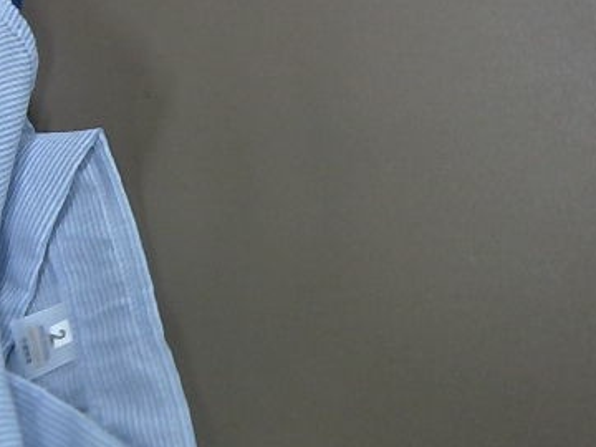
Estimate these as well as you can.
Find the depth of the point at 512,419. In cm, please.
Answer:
26.1
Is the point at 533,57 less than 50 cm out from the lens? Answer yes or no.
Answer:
yes
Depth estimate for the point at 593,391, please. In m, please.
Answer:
0.258
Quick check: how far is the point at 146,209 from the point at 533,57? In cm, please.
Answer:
17.3
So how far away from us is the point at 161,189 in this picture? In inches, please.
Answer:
13.0
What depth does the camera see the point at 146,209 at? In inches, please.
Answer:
12.9
